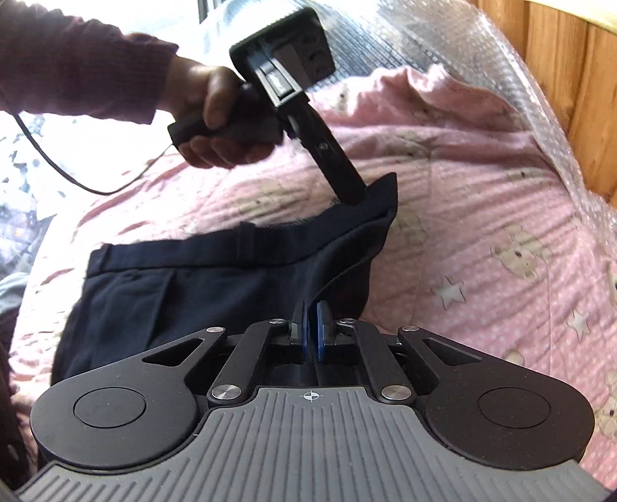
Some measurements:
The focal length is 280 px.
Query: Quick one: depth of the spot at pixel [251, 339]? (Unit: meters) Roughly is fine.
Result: 0.08 m
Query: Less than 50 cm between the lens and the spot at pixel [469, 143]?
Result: yes
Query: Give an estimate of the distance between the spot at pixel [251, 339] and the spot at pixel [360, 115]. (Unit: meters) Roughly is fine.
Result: 0.38 m
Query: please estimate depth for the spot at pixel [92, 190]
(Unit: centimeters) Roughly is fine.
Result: 46 cm
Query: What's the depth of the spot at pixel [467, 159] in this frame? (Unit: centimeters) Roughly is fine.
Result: 31 cm
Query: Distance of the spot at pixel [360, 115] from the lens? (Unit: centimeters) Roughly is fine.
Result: 38 cm
